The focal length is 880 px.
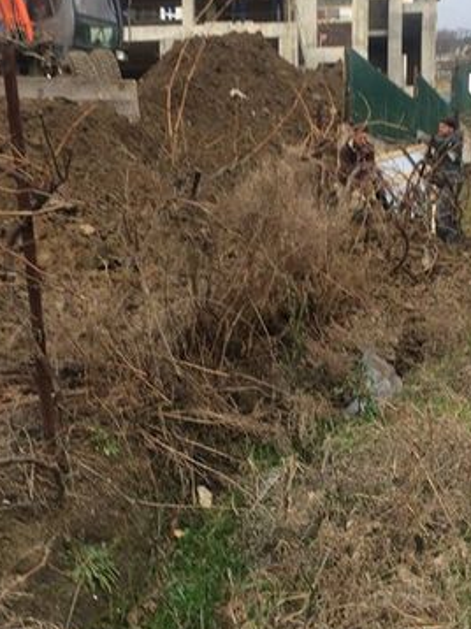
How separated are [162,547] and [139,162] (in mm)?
4918

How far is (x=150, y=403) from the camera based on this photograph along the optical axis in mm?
4482

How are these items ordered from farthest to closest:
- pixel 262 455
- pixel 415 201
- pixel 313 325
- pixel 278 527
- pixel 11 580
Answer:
pixel 415 201
pixel 313 325
pixel 262 455
pixel 278 527
pixel 11 580

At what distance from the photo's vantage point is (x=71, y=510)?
148 inches

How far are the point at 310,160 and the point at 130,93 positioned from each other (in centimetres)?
407

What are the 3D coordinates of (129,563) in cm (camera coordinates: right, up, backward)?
(-45, -105, -371)

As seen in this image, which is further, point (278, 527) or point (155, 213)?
point (155, 213)

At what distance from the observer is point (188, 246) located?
16.7 ft

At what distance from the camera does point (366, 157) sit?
7760 mm

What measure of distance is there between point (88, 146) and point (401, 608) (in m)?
6.19

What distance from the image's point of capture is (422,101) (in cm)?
2423

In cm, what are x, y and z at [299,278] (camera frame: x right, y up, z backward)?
(41, 23, -566)

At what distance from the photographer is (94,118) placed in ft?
29.4

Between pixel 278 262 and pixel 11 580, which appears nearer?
pixel 11 580

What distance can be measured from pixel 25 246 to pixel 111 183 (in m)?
4.22

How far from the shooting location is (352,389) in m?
5.54

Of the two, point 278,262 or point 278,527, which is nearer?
point 278,527

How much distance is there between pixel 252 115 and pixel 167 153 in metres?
5.82

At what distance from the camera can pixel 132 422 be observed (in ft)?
14.4

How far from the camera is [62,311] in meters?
4.62

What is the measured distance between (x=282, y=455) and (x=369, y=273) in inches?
93.7

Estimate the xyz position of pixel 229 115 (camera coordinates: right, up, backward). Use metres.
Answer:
(-0.08, 2.75, -12.31)

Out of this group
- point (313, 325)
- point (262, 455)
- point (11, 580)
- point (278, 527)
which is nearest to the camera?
point (11, 580)
